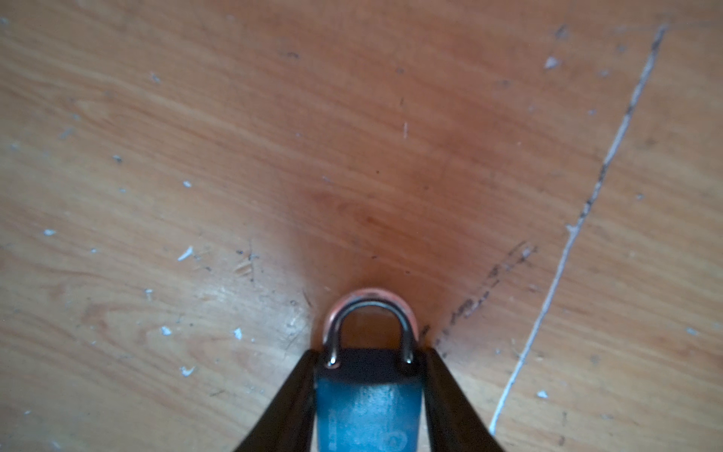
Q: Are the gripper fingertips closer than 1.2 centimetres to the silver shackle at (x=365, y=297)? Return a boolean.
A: False
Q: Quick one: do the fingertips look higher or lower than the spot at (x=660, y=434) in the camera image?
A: Higher
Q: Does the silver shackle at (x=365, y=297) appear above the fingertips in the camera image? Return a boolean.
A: True
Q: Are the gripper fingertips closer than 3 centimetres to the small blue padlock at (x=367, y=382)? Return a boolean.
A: True
